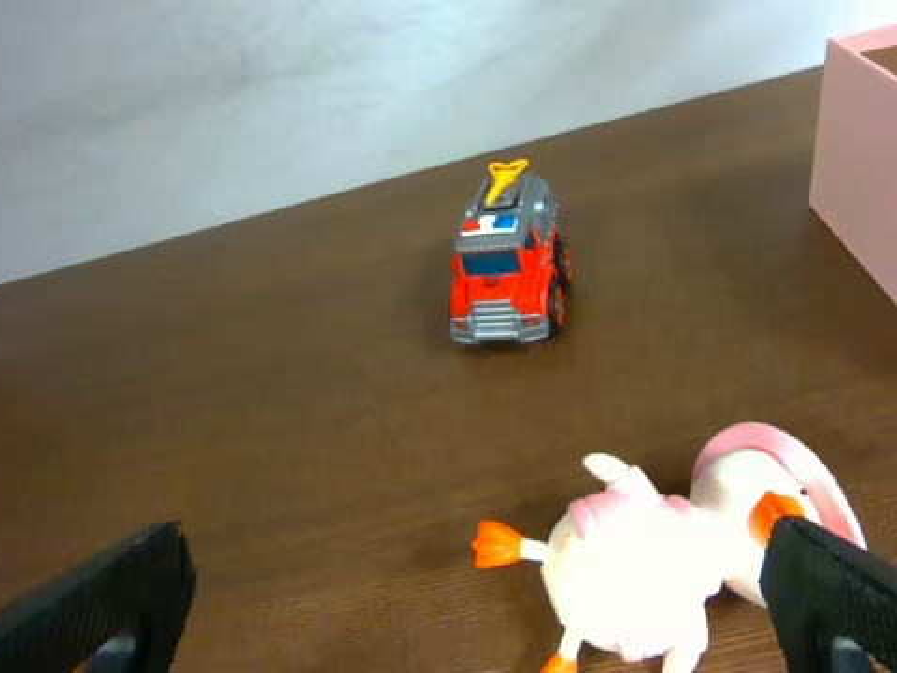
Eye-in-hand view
Prompt: To crop the pink-and-white duck toy located at (x=640, y=554) out of the photo while keeping the red toy fire truck located at (x=511, y=283), which edge should you trim from: top or bottom? Return JSON.
Response: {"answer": "bottom"}

Prompt: Turn the image upside down: which of the pink-and-white duck toy located at (x=640, y=554) or the red toy fire truck located at (x=511, y=283) would now appear lower? Return JSON.
Response: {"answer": "the red toy fire truck"}

